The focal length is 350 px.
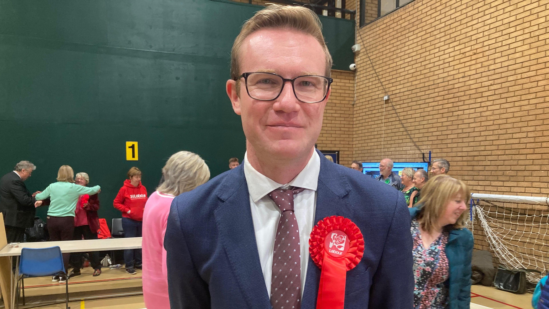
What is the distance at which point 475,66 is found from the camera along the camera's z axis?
632 cm

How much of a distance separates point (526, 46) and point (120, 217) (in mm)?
8097

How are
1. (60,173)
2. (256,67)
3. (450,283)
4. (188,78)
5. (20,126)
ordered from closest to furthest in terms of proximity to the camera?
(256,67) → (450,283) → (60,173) → (20,126) → (188,78)

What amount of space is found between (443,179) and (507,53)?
181 inches

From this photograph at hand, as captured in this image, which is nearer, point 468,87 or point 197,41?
point 468,87

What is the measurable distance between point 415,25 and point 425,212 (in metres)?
6.41

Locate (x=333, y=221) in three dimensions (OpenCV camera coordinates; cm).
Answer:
(17, 19, 99)

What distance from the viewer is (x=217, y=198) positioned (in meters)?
1.06

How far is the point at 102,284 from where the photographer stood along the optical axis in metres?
5.74

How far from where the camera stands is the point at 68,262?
569 centimetres

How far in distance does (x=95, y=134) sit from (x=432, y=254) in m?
7.03

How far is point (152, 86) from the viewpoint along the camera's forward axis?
7.75 meters

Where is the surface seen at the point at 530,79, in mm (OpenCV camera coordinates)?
(4034, -1175, 5461)

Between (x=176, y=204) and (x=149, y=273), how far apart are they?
57.5 inches

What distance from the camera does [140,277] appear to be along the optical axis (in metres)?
6.21

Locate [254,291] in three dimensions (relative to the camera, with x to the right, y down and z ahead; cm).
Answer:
(-5, 37, 94)

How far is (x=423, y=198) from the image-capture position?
2.55m

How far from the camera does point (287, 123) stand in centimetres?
92

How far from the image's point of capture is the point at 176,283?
1.04 metres

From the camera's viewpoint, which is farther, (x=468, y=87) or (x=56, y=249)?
(x=468, y=87)

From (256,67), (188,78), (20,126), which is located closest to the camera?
(256,67)

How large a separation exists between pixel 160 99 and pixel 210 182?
23.7 ft

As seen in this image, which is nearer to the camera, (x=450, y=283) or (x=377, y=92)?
(x=450, y=283)
